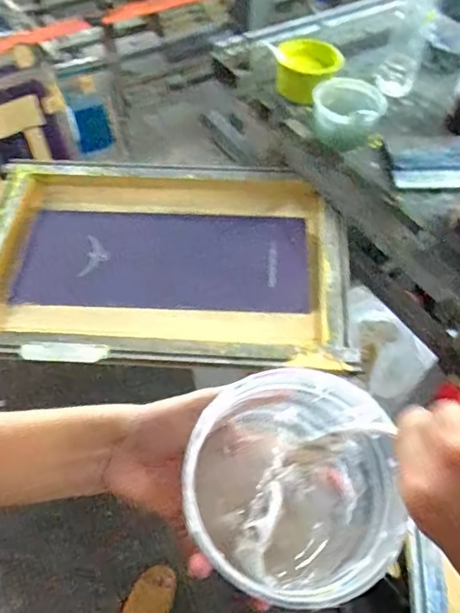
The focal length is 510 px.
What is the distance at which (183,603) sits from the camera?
123.5 cm

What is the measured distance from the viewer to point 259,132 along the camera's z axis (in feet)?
3.418

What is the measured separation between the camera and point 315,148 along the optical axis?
3.164 feet

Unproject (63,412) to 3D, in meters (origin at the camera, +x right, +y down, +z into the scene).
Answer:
(-0.117, 0.074, 0.361)

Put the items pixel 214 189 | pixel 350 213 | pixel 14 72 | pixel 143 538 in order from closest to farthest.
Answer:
pixel 350 213 → pixel 214 189 → pixel 143 538 → pixel 14 72

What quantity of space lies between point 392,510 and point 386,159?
27.58 inches

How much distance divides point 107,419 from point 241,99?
85.5 centimetres

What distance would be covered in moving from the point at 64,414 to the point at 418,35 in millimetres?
958

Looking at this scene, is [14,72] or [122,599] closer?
[122,599]

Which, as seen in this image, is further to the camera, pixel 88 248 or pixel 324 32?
pixel 324 32

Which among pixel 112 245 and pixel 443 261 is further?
pixel 112 245

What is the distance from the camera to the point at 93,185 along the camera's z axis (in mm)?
1010

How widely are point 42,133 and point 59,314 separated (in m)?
1.109

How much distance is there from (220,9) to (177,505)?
2571 millimetres

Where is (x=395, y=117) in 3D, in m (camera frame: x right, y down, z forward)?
(0.303, -0.347, 0.943)

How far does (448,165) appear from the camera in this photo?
85.8 cm

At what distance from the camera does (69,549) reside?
4.373ft

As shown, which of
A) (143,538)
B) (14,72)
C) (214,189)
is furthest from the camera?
(14,72)

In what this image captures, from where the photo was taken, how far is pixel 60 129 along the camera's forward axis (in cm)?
174.0

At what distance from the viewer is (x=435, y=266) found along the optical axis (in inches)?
31.56

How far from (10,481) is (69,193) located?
758 millimetres

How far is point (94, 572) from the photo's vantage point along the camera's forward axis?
1304 millimetres

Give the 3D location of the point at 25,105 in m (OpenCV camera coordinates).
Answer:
(-0.654, -0.642, 1.651)
